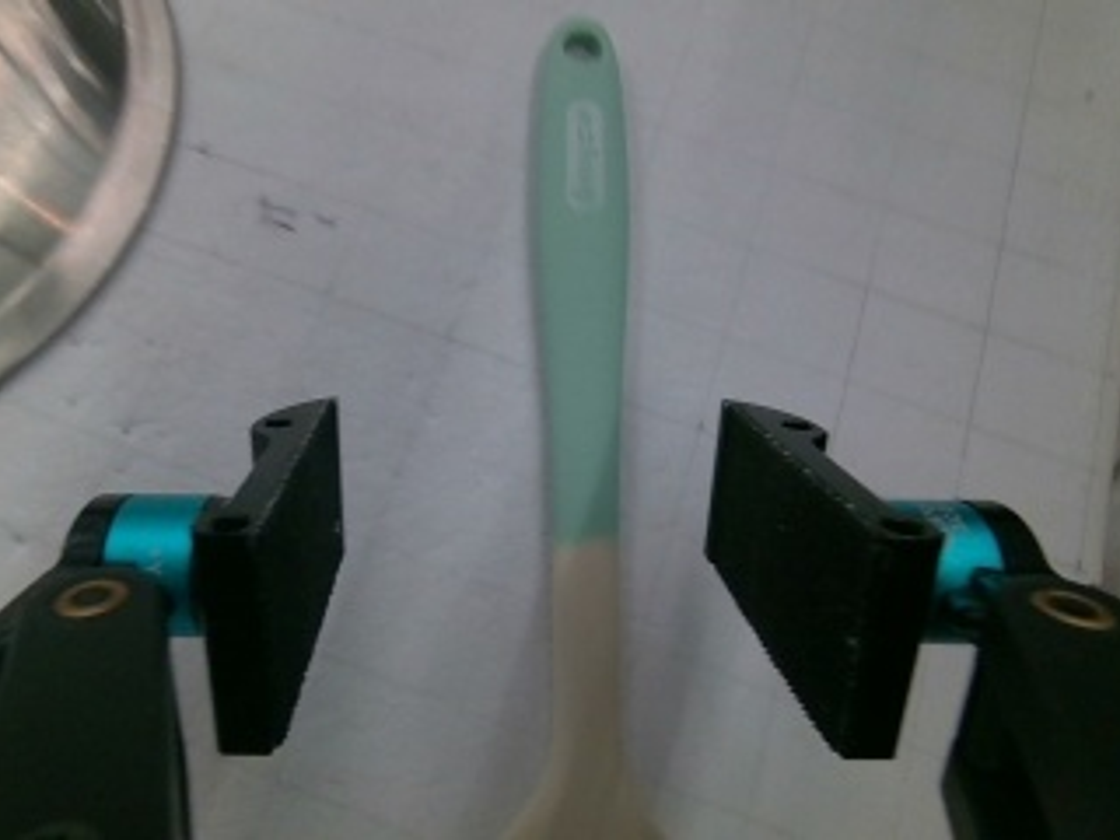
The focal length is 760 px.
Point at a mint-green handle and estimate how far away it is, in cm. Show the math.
Pixel: (582, 190)
Endpoints: (537, 283), (624, 283)
Size in pixels = 624 − 537 = 87 px
Physical size ≈ 1.7 cm
Distance from the camera = focal length × physical size / size in pixels = 760 × 1.7 / 87 = 14.9 cm
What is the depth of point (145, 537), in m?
0.077
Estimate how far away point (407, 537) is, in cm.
13.0
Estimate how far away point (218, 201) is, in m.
0.146
